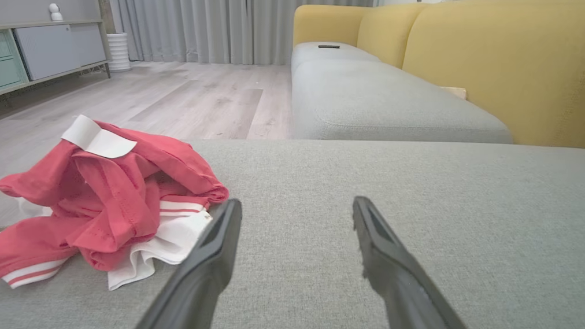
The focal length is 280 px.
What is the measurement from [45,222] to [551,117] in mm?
1009

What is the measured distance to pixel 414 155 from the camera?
0.450 metres

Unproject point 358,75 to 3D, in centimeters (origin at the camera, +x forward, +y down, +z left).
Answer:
(112.0, -34.7, -25.6)

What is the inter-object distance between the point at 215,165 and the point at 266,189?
0.348ft

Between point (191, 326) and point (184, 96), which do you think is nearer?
point (191, 326)

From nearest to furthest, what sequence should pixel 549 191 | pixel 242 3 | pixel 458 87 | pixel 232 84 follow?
1. pixel 549 191
2. pixel 458 87
3. pixel 232 84
4. pixel 242 3

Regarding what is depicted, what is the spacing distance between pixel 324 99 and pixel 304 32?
226.3 cm

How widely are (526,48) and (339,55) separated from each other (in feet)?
3.486

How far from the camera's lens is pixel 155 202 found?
264 millimetres

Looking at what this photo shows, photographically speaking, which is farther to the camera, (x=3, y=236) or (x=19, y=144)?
(x=19, y=144)

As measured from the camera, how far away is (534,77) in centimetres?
74.6

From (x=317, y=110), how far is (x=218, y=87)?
6.460 ft

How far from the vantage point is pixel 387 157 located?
1.441ft

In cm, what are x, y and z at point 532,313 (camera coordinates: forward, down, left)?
(20.8, 11.9, -19.1)

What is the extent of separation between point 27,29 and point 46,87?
2.382 ft

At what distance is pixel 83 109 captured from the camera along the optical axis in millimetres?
1875

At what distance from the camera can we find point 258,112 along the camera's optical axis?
191.7 centimetres

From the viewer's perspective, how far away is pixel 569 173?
40.3 cm

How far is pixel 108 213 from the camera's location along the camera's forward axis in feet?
0.765

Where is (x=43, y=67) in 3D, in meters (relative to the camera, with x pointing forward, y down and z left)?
(1.940, -0.675, 1.724)

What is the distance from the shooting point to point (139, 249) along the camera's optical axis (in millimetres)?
229

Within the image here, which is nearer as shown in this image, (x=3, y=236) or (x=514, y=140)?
(x=3, y=236)

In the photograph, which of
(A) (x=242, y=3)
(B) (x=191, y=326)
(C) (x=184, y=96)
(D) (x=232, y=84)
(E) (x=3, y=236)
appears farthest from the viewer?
(A) (x=242, y=3)
